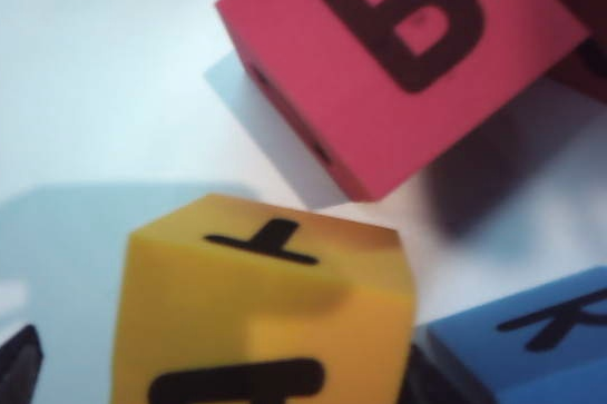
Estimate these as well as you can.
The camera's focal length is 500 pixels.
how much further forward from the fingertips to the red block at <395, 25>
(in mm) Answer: 30 millimetres
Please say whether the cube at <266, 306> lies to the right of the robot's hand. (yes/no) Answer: yes
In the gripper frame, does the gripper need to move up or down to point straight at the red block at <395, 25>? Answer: up
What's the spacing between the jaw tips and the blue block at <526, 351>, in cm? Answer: 6.0 centimetres
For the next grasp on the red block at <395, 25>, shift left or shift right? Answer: right
